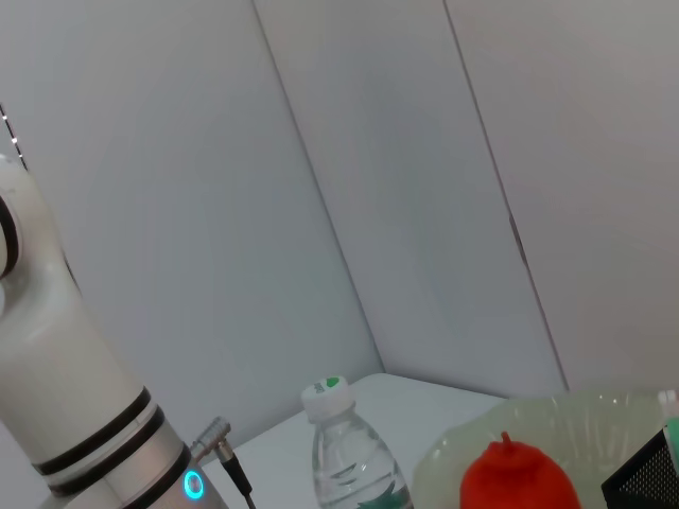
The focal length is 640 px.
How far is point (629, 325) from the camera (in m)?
0.55
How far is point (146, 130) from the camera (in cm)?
85.9
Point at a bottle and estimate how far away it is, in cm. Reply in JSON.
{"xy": [345, 457], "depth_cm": 41.2}
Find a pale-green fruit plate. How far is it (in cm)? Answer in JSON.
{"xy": [605, 417], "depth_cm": 55.3}
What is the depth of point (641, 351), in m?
0.55
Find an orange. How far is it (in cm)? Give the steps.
Position in the image: (520, 480)
Edge pixels: (466, 470), (562, 470)
Size in pixels = 562 - 466 = 96 px
True size ≈ 7.0 cm
Distance = focal length * true size / size in pixels = 640 * 7.0 / 96 = 46.7 cm
